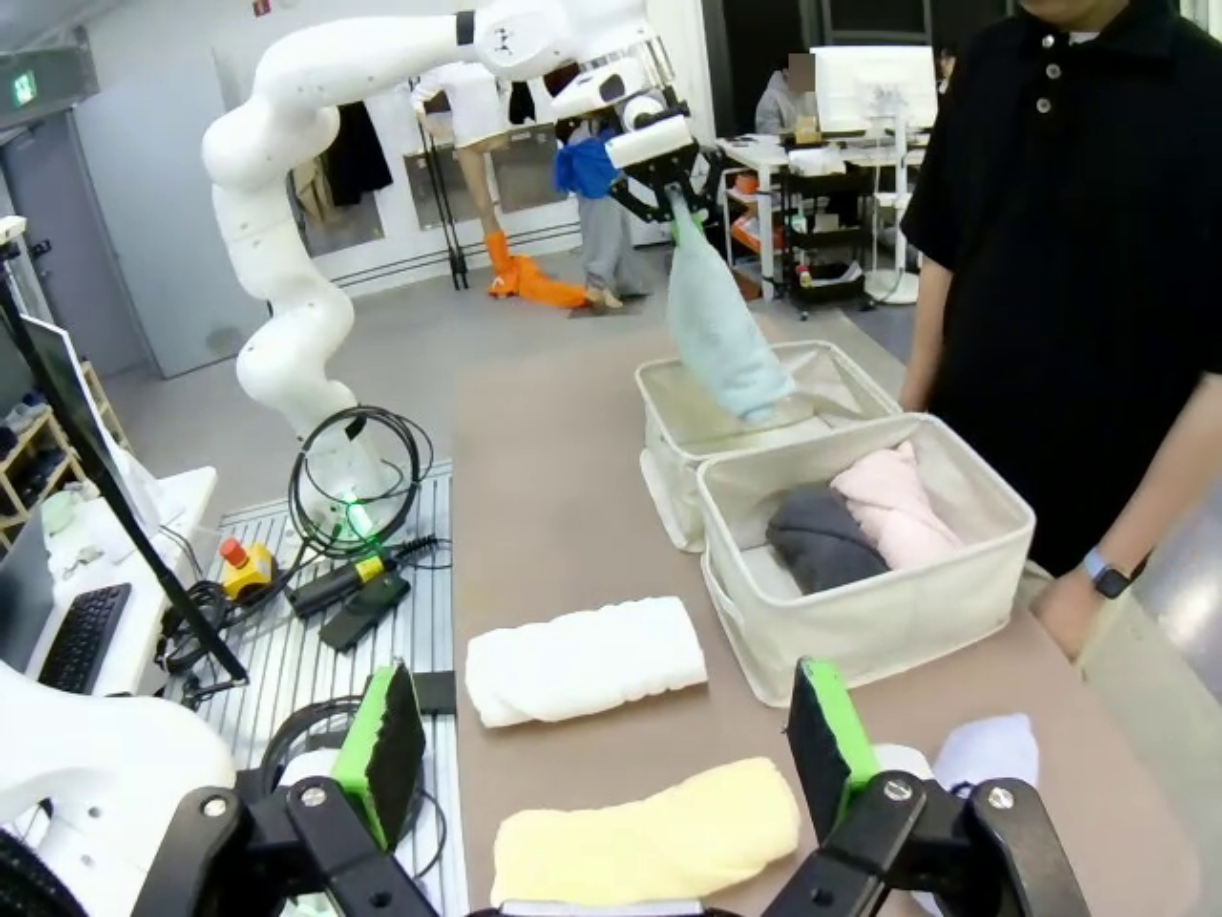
Query: What size is the white towel at x=583, y=663 along its longest edge (millimeters)? Digits only.
Result: 212
Query: Give me the width of the white towel at x=583, y=663, please. Answer in millimeters. Digits only.
Result: 95
Query: Camera distance of the pink towel at x=884, y=491 (millimeters)? Digits only.
Result: 695
